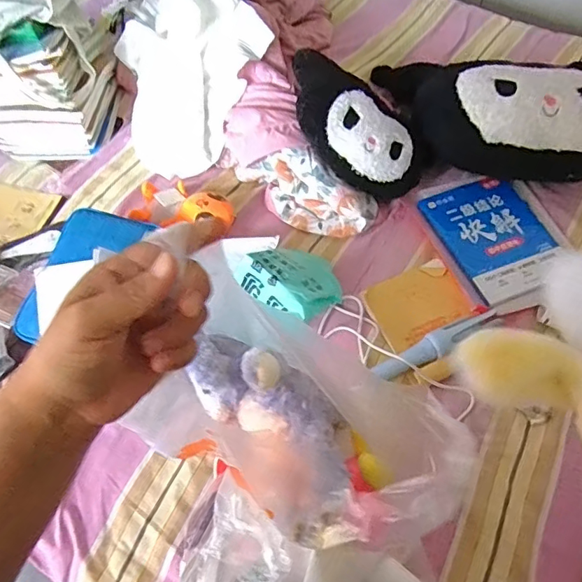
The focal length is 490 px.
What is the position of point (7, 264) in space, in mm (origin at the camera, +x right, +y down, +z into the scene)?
(-575, -53, 1014)

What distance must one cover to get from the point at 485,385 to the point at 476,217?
708mm

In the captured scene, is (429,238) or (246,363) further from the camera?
(429,238)

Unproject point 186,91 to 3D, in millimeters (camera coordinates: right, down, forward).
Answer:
(-245, -470, 1179)

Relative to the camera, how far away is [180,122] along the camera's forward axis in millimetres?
1165

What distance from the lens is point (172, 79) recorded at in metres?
1.202

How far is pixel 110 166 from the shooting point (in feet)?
3.837

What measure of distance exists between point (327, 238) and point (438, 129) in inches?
14.84

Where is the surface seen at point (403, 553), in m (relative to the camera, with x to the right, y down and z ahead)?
(0.147, 0.344, 0.629)

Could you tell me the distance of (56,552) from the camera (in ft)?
2.455

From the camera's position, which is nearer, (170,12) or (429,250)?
(429,250)

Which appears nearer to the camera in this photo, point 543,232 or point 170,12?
point 543,232

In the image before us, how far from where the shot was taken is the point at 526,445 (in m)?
0.800

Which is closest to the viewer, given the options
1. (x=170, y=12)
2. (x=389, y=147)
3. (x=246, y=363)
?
(x=246, y=363)

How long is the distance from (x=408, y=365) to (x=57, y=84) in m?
0.985

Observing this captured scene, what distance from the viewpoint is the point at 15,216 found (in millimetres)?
1101

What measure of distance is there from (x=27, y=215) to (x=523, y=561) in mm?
1153

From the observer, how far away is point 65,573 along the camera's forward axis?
29.18 inches

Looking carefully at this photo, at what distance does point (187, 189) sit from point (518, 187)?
2.447ft

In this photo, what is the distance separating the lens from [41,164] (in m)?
1.195

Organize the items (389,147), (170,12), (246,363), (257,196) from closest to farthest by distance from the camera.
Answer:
(246,363), (389,147), (257,196), (170,12)

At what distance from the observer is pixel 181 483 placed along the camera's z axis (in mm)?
789

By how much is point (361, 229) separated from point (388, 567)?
24.79 inches
